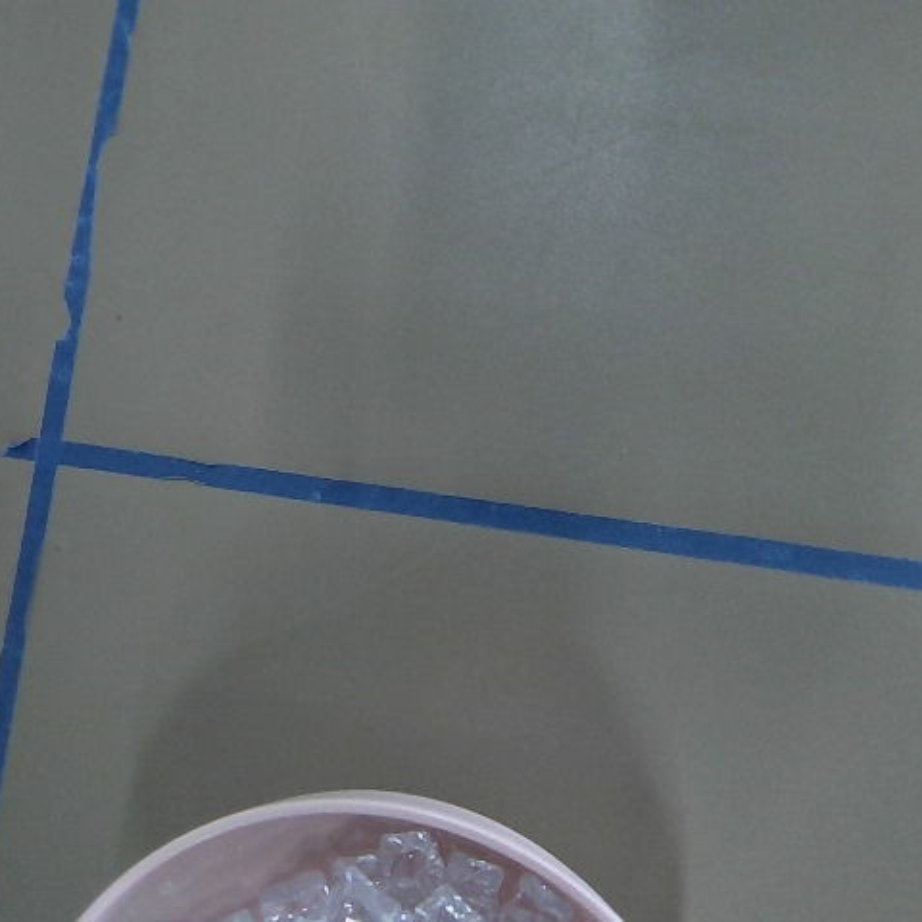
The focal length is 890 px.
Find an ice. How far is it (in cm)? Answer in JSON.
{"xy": [410, 859], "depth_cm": 30.1}
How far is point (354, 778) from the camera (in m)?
0.331
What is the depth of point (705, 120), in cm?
33.5
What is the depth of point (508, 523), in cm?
33.2
